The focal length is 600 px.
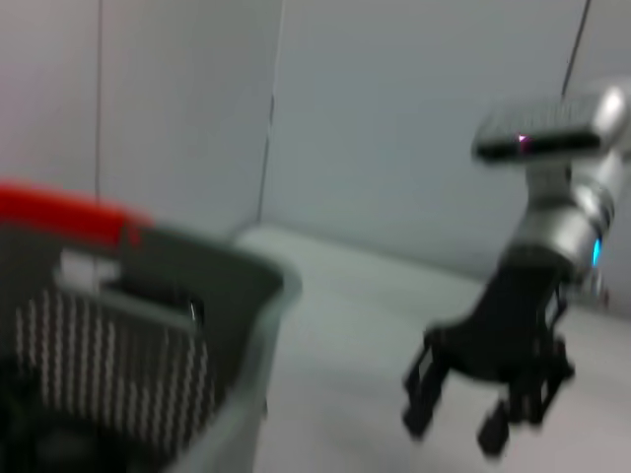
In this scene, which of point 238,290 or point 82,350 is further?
point 82,350

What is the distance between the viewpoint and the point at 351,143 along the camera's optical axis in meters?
0.848

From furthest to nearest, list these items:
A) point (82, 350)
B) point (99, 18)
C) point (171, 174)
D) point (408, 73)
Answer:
point (408, 73), point (171, 174), point (99, 18), point (82, 350)

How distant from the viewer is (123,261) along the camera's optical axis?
377 millimetres

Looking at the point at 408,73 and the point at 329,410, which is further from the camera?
the point at 408,73

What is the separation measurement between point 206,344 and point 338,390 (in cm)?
21.4

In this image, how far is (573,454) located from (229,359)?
0.325m

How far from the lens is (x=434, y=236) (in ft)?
2.797

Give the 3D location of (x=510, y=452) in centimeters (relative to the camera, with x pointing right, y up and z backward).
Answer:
(16.5, -17.5, -49.9)

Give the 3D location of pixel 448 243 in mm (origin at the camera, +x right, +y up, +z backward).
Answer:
(196, -5, -849)

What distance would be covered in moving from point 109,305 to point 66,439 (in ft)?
0.280

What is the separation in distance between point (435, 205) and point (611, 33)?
29.2cm

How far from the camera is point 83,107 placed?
528 mm

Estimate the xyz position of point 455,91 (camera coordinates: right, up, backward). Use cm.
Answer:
(18.6, 19.2, -77.3)

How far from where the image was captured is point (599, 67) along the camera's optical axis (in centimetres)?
70.9

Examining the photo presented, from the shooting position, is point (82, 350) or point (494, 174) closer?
point (82, 350)

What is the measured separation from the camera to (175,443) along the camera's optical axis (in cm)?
39.8

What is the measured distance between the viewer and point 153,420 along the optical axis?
402mm

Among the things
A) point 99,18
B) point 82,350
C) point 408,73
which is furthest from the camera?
point 408,73

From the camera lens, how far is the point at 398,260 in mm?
870

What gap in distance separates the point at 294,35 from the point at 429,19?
0.601 feet

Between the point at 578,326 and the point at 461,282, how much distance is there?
6.07 inches

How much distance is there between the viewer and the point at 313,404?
0.523 m
